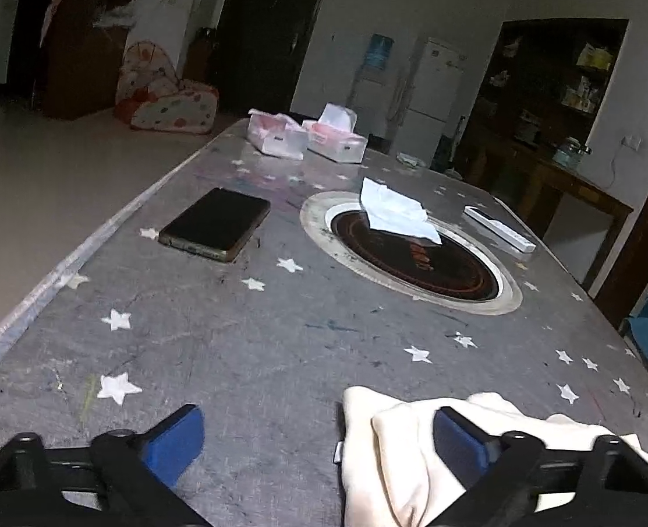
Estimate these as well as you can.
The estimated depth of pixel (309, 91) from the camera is 4664 mm.
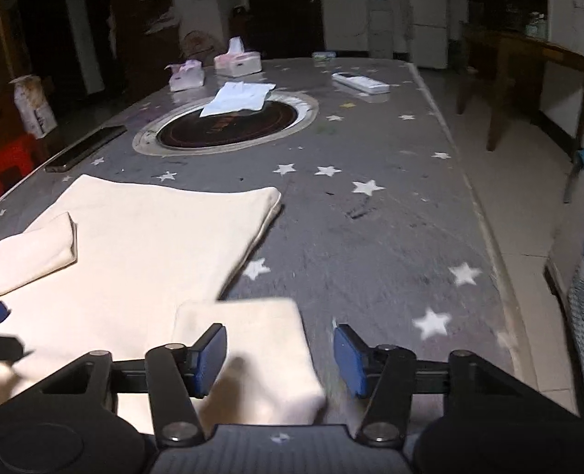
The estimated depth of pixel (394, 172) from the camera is 353 mm.
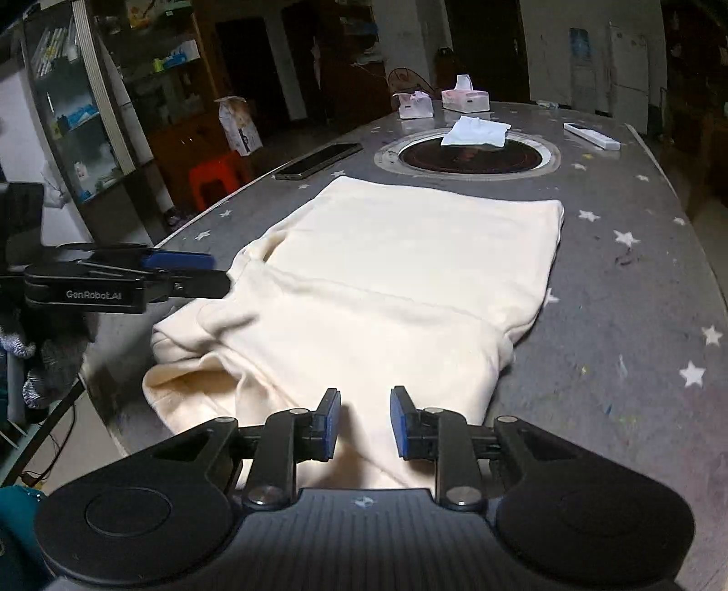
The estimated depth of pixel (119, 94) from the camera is 1193 mm.
